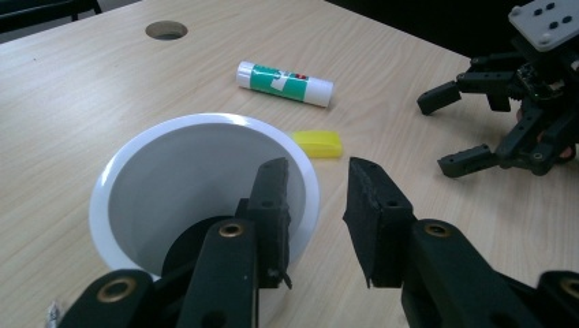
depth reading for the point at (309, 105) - 31.0 centimeters
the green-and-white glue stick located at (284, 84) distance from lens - 29.4 centimeters
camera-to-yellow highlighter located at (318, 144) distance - 25.7 centimeters
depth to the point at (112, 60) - 31.5 centimeters
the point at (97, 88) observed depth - 28.5 centimeters
